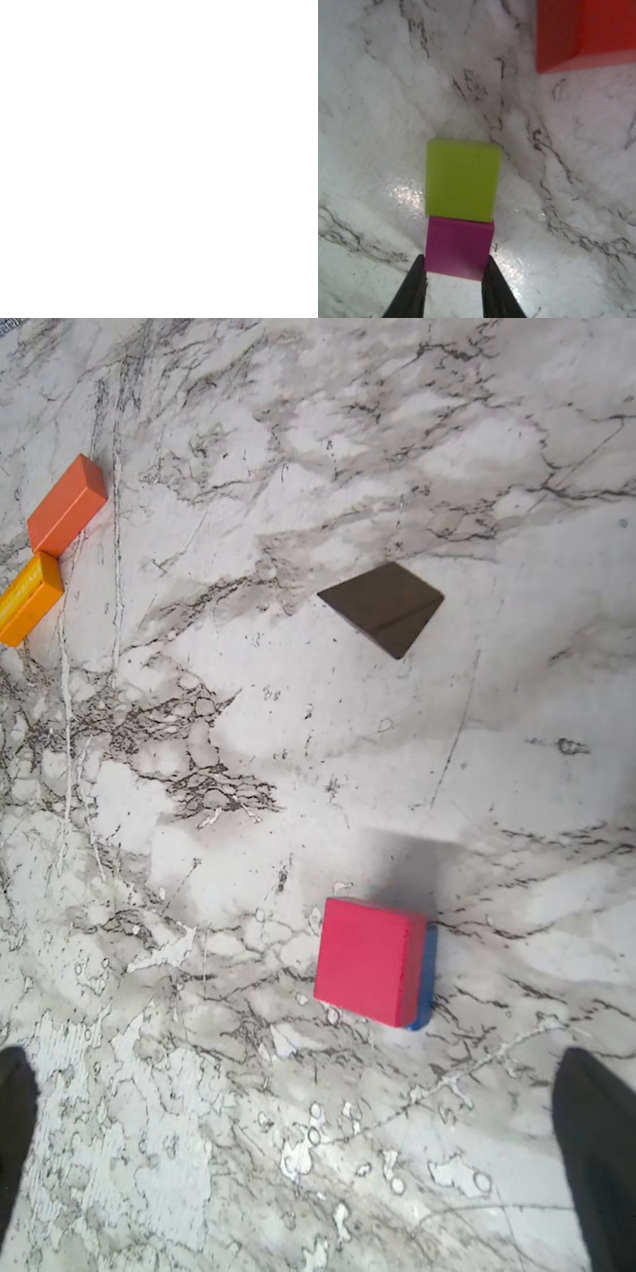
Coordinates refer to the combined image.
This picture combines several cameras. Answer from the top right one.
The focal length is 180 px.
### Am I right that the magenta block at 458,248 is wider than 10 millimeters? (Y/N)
Y

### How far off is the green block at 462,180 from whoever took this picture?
Its depth is about 74 millimeters.

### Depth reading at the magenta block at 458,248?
Close to 82 millimeters.

